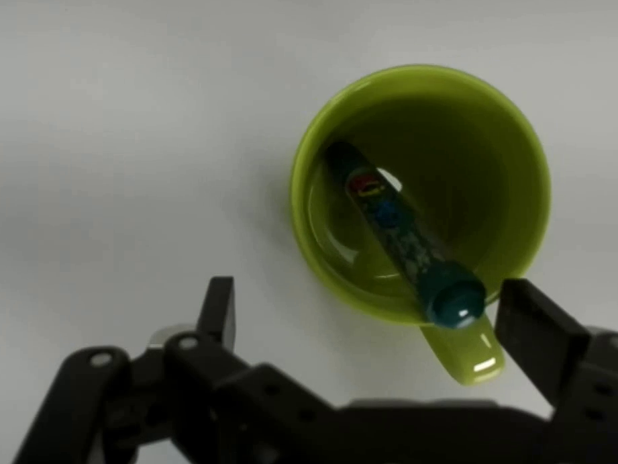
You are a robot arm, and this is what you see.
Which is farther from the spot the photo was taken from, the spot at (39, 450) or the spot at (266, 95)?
The spot at (266, 95).

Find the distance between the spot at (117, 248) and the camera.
10.3 inches.

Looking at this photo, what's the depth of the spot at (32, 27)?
10.2 inches.

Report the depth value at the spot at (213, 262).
10.3 inches.

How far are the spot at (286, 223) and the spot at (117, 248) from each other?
3.6 inches.

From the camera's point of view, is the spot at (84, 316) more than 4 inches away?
Yep.

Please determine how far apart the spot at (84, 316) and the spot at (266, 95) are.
6.1 inches.

